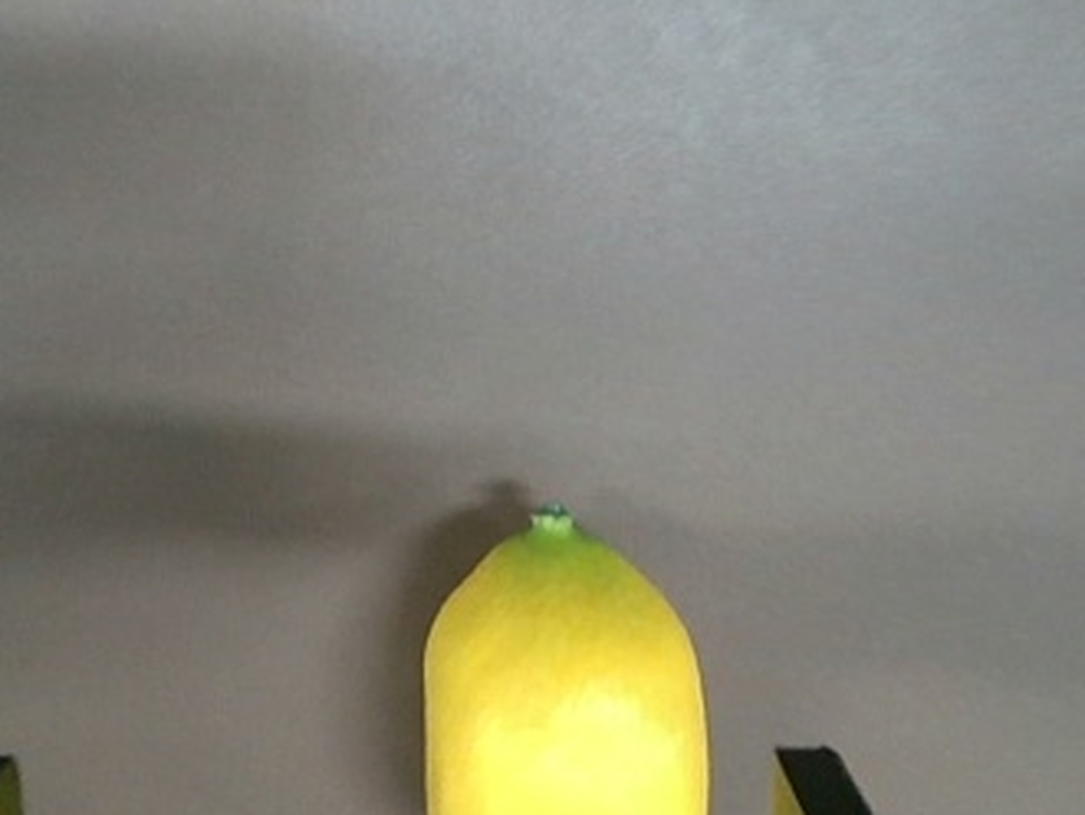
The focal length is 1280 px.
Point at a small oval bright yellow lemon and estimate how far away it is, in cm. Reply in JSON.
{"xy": [560, 737], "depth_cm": 23.5}
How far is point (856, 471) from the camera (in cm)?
29.4
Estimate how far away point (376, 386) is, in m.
0.281
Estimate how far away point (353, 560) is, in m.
0.289
